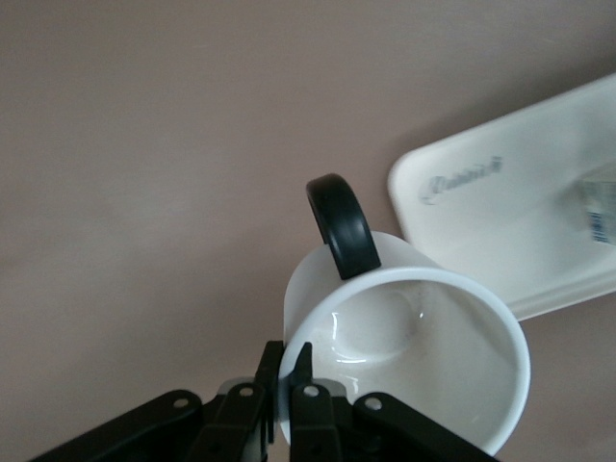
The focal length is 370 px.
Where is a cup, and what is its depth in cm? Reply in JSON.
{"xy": [400, 326], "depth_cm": 20.9}
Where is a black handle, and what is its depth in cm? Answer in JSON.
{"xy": [341, 220], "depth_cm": 13.0}
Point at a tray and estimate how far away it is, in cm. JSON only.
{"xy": [486, 199], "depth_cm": 39.5}
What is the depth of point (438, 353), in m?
0.188
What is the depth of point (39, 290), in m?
0.441
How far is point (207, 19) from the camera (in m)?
0.364
